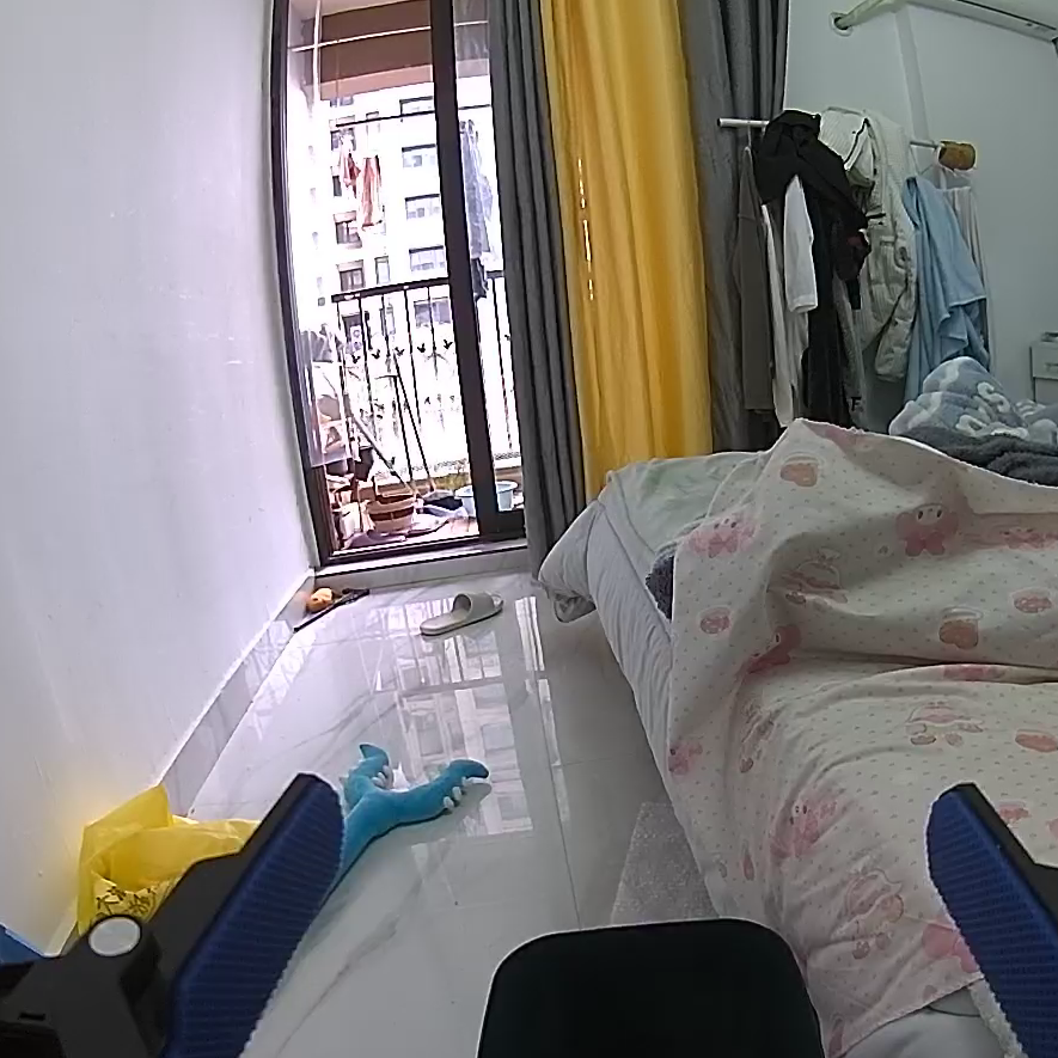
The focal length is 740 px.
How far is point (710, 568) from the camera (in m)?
0.593
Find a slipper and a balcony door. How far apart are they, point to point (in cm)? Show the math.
Slipper: at (464, 610), depth ≈ 198.1 cm
Balcony door: at (396, 263), depth ≈ 287.8 cm
Gap across the image ≈ 155.8 cm
Depth gap = 287.8 - 198.1 = 89.7 cm
Straight-line distance = sqrt(gap across the image^2 + depth gap^2) = sqrt(155.8^2 + 89.7^2) = 179.8 cm
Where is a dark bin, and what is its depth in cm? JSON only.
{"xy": [648, 1053], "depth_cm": 55.4}
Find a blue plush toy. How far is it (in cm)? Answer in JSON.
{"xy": [396, 803], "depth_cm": 109.8}
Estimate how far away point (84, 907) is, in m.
0.659
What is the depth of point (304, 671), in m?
1.718
